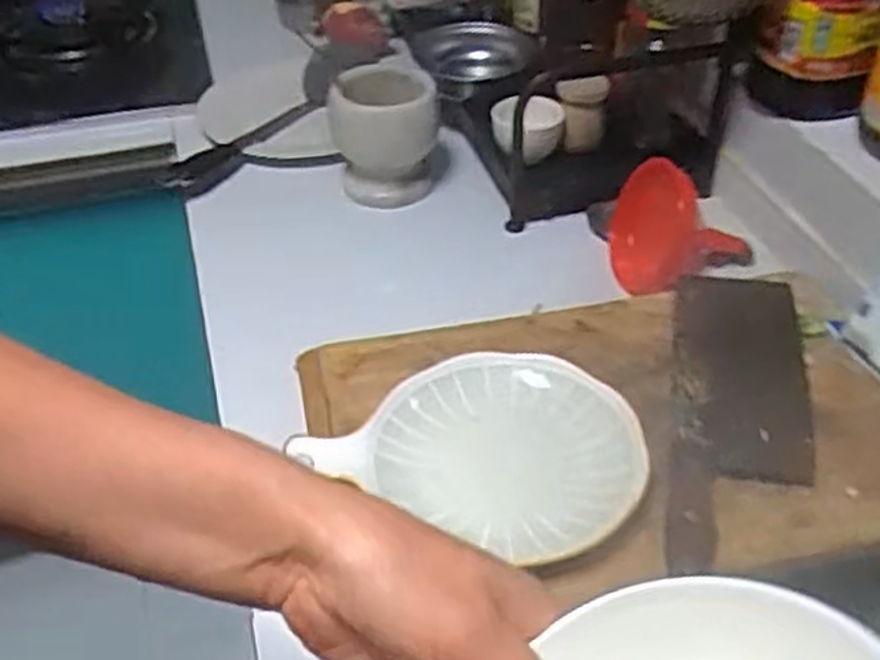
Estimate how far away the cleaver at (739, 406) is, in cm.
67.0
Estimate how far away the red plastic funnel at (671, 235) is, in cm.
85.3
